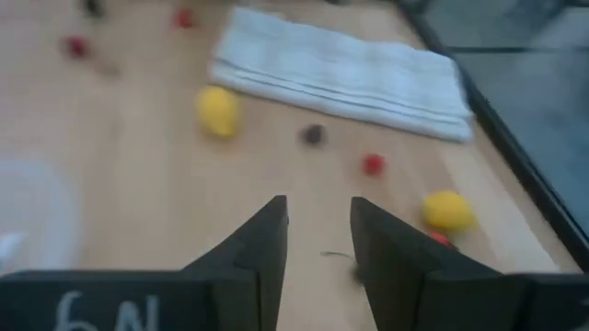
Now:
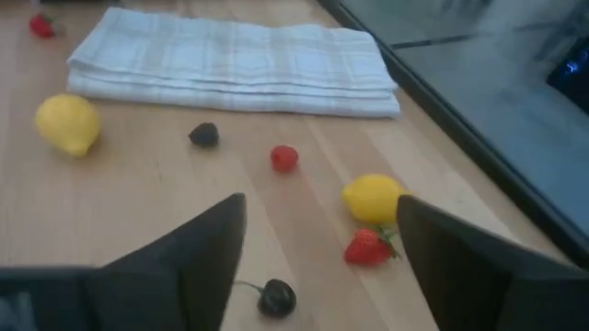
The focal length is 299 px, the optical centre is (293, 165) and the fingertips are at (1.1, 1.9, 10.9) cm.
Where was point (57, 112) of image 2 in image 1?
[216, 102]
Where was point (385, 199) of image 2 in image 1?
[459, 213]
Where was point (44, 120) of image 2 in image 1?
[205, 106]
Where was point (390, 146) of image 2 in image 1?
[458, 167]
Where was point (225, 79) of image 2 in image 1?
[330, 87]
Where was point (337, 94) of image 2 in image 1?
[419, 114]
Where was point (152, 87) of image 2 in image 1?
[273, 86]
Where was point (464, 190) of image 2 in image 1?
[516, 215]
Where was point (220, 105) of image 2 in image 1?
[325, 109]
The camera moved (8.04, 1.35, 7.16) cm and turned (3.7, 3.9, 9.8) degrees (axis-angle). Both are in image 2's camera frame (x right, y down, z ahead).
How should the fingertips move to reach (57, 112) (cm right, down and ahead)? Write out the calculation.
Match in image 1: (216, 102)
Lens distortion: small
Without the rotation = (216, 102) rotated by (-3.7, -3.9, -9.8) degrees = (187, 137)
Shift in x = 187 - 57 = 130 px
Pixels from centre = 187 - 293 = -106 px
Depth = (focal length * move right - pixels from centre * move ahead) / shift = (299 * 8.04 - (-106) * 7.16) / 130 = (2403.96 - (-758.96)) / 130 = 3162.92 / 130 = 24.3 cm
Right of the camera ≈ -19.4 cm
Down from the camera ≈ -4.4 cm
Offset = (right, down, depth) - fingertips = (-19.4, -4.4, 24.3) - (1.1, 1.9, 10.9) = (-20.5, -6.3, 13.4) cm
Would closing now pinch that exact spot? no
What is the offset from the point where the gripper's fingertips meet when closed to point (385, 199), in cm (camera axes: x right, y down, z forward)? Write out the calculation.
Match in image 1: (459, 213)
Lens distortion: small
Without the rotation = (459, 213) rotated by (-3.7, -3.9, -9.8) degrees = (442, 204)
Shift in x = 442 - 385 = 57 px
Pixels from centre = 442 - 293 = 149 px
Depth = (focal length * move right - pixels from centre * move ahead) / shift = (299 * 8.04 - 149 * 7.16) / 57 = (2403.96 - 1066.84) / 57 = 1337.12 / 57 = 23.5 cm
Right of the camera = (x - centre x) * depth / focal length = (385 - 293) * 23.5 / 299 = 7.2 cm
Down from the camera = (y - centre y) * depth / focal length = (199 - 165) * 23.5 / 299 = 2.7 cm
Offset = (right, down, depth) - fingertips = (7.2, 2.7, 23.5) - (1.1, 1.9, 10.9) = (6.1, 0.8, 12.6) cm
Would closing now pinch that exact spot? no
